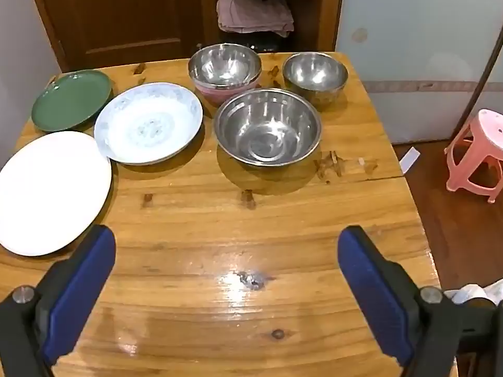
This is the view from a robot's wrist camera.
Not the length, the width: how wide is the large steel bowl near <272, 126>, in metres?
0.152
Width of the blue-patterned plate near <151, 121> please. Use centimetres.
17.9
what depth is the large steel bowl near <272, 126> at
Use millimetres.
496
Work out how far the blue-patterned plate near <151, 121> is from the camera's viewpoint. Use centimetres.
52.8
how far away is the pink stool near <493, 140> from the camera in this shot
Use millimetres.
909
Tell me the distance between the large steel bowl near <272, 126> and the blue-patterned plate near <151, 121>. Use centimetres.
20.2
